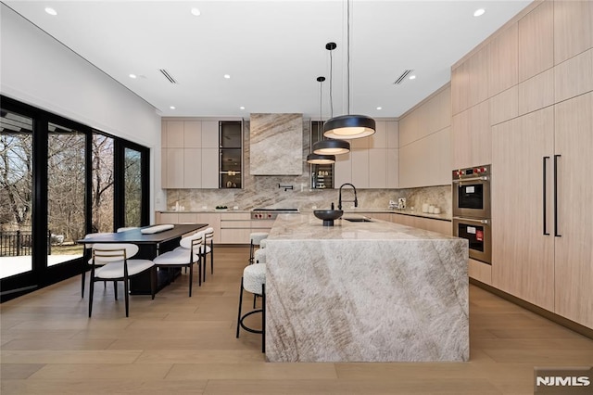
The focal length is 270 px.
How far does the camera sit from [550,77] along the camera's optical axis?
253 cm

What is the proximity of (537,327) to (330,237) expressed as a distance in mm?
2167

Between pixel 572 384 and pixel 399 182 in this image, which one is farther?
pixel 399 182

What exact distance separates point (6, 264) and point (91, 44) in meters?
2.79

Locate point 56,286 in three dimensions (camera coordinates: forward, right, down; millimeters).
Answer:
(3559, -3106, 1160)

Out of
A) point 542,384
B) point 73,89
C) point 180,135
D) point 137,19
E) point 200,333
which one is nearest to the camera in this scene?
point 542,384

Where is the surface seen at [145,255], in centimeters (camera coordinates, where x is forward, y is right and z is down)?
(338, -185, 71)

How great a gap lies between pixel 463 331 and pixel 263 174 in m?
4.89

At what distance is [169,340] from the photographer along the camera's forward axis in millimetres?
2254

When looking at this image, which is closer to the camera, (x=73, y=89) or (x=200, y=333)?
(x=200, y=333)

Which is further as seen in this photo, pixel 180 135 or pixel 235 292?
pixel 180 135

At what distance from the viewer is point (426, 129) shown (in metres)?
5.21

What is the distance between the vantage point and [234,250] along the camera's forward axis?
19.5ft

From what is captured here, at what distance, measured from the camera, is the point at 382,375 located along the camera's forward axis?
1.80 m

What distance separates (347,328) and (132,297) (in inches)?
105

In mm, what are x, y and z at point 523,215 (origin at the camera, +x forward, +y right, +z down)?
(2818, 2337, 186)

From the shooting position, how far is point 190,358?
201cm

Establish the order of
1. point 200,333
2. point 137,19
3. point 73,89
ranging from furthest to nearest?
point 73,89 → point 137,19 → point 200,333

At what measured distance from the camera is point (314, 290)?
1914 millimetres

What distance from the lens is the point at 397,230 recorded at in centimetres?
239

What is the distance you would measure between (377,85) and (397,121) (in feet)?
7.08

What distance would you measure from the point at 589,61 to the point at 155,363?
4.05 meters

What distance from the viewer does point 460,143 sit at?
3.81m
